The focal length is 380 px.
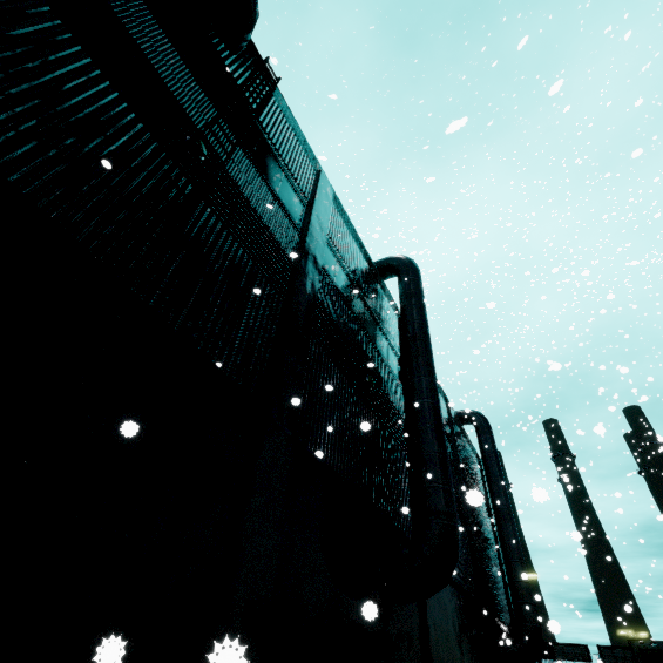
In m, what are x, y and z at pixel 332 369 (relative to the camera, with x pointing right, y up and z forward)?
(0.02, -0.97, 9.90)

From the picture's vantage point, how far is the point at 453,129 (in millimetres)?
1834

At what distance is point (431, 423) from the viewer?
10757 mm

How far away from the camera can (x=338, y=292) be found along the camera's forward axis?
469 inches

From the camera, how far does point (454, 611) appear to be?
523 inches

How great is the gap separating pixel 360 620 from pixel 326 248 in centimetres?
985

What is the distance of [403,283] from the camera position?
15261mm

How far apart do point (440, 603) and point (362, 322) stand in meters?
9.35

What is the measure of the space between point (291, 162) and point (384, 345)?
774 cm

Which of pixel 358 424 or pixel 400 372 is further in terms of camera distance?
pixel 400 372

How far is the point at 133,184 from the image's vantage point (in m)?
5.39

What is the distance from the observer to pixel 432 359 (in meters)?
12.6

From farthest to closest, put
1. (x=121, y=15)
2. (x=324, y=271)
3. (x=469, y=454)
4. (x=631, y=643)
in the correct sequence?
1. (x=469, y=454)
2. (x=631, y=643)
3. (x=324, y=271)
4. (x=121, y=15)

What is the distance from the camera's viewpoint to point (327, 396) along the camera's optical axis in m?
9.20

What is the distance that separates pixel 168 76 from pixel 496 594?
25940mm

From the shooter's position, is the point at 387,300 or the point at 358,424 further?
the point at 387,300

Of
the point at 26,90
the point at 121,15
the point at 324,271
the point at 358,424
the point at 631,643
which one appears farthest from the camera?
the point at 631,643

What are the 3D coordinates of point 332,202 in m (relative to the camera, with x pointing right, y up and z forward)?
(0.04, 4.92, 14.13)

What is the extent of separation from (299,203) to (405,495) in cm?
976

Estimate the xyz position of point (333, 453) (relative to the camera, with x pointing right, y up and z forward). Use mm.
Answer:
(47, -2772, 8659)

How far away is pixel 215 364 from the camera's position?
5930 mm

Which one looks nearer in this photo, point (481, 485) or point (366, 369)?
point (366, 369)

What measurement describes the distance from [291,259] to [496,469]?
19166 mm
